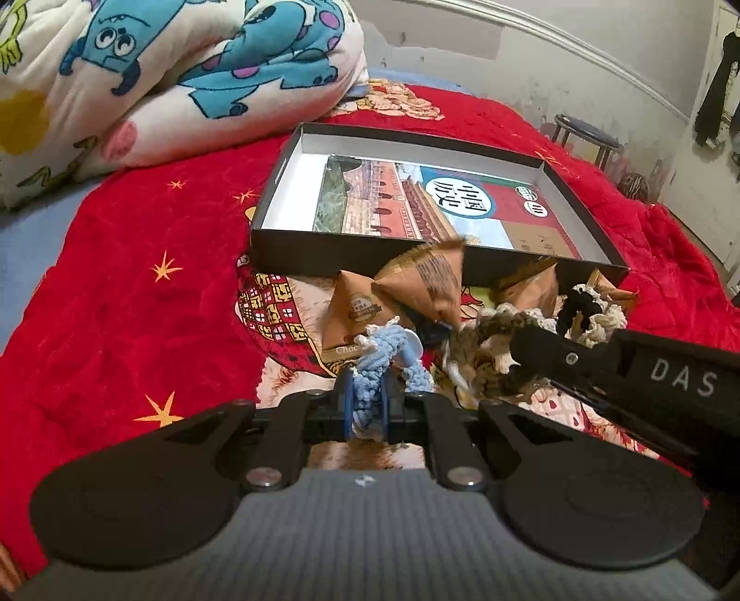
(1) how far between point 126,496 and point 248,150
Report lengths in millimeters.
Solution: About 422mm, straight-line.
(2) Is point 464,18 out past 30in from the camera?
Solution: yes
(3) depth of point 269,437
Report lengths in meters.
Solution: 0.073m from the camera.
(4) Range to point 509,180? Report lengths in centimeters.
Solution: Around 38.8cm.
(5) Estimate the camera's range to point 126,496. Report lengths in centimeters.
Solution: Roughly 4.4cm.
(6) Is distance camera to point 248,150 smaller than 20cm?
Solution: no
